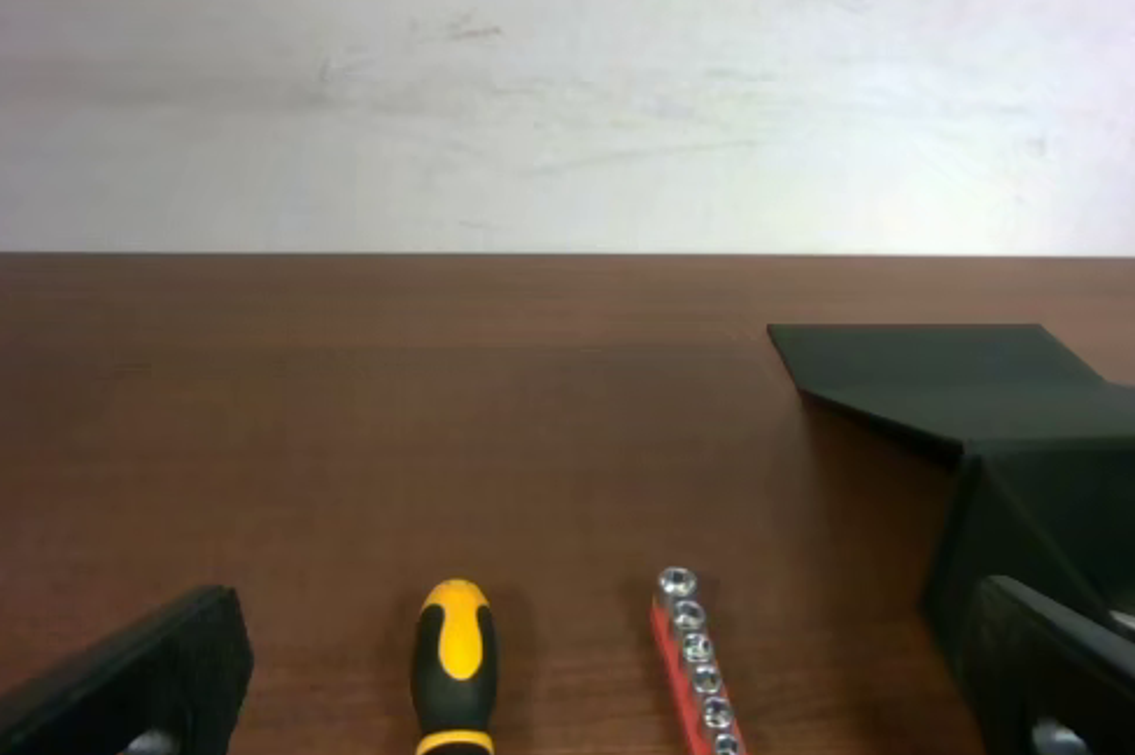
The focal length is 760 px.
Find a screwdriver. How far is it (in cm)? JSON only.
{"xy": [455, 655], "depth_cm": 25.2}
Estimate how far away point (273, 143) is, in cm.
55.3
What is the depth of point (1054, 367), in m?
0.50
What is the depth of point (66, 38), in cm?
50.4
